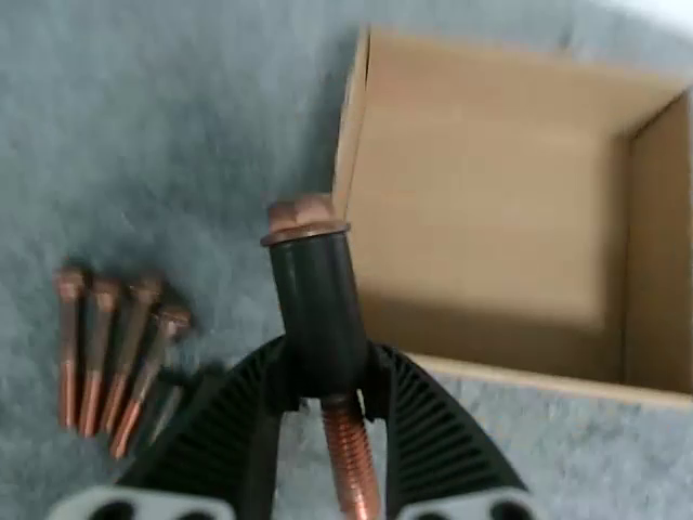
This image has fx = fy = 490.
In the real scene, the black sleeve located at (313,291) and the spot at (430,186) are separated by 16.1 cm, point to point.
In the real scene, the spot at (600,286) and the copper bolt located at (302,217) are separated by 19.1 cm, point to point.
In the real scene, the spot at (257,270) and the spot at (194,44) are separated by 13.8 cm, point to point.
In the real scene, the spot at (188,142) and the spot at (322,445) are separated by 17.1 cm, point to point.
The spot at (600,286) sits 24.9 cm from the camera.
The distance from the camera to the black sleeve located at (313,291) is 11.4 cm.
